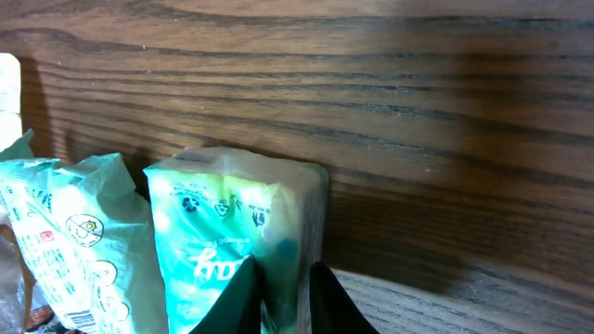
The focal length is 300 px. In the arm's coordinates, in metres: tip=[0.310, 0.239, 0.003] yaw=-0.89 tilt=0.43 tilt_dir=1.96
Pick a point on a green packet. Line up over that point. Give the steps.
Green packet: at (238, 199)
Going straight down, the gripper lands at: (293, 275)
Error right in the image: about -0.014 m
Error up in the image: about 0.028 m
Image right, in the arm's axes = (cos(yaw), sin(yaw)) = (cos(-0.89), sin(-0.89)) = (0.629, -0.777)
Image up, in the arm's axes = (-sin(yaw), cos(yaw)) = (0.777, 0.629)
Move = error right * image right + error up * image up = -0.014 * (0.629, -0.777) + 0.028 * (0.777, 0.629) = (0.013, 0.028) m
Goal = tip + move = (0.310, 0.239) + (0.013, 0.028) = (0.323, 0.267) m
Length of the move = sqrt(0.013^2 + 0.028^2) = 0.031 m
Already lined up (within 0.02 m)? 0.031 >= 0.02, so no
